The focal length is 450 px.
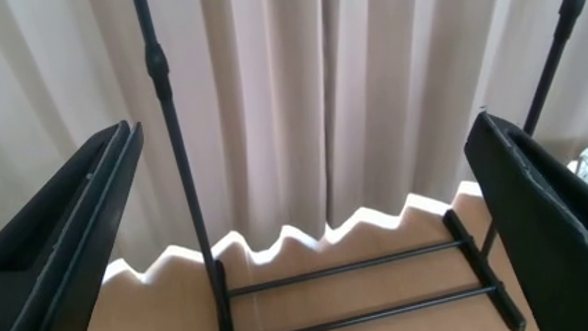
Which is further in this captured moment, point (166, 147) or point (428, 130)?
point (428, 130)

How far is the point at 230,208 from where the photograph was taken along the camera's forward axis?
1336 millimetres

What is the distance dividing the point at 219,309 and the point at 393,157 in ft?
2.127

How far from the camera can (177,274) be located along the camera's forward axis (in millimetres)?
1404

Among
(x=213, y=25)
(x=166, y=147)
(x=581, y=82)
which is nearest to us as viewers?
(x=213, y=25)

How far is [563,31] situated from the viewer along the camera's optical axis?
837 mm

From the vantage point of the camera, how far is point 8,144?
1.029 metres

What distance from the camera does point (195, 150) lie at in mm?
1145

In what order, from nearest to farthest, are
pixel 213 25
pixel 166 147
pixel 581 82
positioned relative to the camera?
1. pixel 213 25
2. pixel 166 147
3. pixel 581 82

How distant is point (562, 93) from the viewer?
133.6 centimetres

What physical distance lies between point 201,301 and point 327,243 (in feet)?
1.402

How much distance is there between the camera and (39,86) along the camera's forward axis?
3.069 ft

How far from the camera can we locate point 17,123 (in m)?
0.994

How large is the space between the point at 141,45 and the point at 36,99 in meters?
0.268

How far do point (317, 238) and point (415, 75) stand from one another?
596 mm

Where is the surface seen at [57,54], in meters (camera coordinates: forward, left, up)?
(0.899, 0.488, 0.228)

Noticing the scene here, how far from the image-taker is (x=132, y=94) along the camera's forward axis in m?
1.010

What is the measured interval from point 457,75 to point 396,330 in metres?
0.700

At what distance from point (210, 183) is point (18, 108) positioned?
0.501 meters

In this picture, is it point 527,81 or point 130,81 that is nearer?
point 130,81

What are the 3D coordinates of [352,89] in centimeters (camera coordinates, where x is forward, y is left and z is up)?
(113.7, -14.2, 19.1)

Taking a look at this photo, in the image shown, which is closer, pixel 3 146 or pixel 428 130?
pixel 3 146

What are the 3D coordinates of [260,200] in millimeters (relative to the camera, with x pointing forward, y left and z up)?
(1294, 97, -96)
